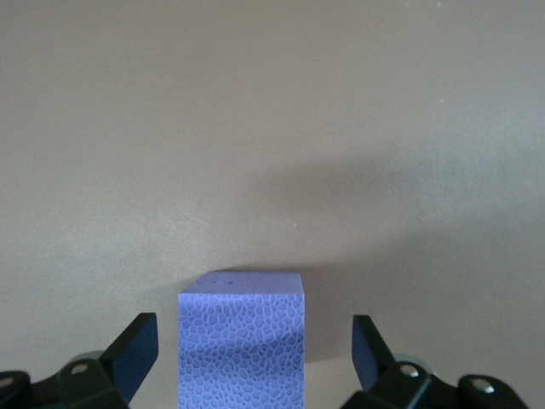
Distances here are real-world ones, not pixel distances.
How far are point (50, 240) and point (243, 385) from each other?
0.521ft

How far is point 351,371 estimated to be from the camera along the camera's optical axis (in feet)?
0.692

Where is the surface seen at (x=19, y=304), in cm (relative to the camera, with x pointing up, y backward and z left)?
(-6.3, -21.4, 16.7)

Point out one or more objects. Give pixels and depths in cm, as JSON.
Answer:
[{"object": "cube", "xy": [241, 349], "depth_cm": 15.3}]

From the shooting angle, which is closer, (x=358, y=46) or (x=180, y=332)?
(x=180, y=332)

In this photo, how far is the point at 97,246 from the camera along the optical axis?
214 mm

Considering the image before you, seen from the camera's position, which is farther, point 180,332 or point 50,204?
point 50,204

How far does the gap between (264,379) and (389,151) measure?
154 mm

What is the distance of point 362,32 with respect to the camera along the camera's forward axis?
216mm

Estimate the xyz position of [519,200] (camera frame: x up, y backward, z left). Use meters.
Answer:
(0.005, -0.212, -0.159)

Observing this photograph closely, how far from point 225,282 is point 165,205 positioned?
2.76 inches

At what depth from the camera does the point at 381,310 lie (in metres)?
0.212

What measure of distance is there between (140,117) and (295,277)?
14.4cm

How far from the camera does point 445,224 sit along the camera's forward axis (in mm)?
212

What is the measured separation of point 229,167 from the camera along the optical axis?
0.215 meters

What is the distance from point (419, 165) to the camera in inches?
8.40

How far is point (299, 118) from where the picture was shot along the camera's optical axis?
21.5 centimetres
